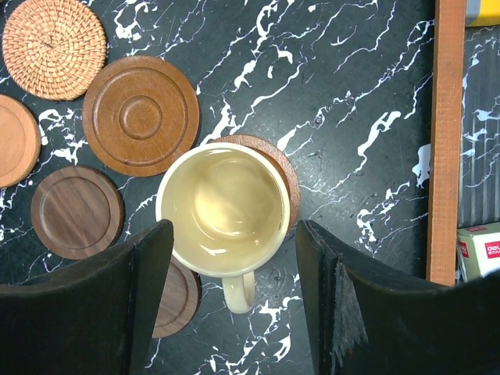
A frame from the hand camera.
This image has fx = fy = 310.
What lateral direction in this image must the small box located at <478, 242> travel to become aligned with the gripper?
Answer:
Left
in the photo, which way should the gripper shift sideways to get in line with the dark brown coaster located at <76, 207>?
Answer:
Left
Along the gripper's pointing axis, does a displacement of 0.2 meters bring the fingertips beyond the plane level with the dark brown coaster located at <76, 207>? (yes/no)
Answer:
Yes
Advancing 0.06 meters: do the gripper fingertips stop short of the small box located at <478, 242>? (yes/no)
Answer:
No
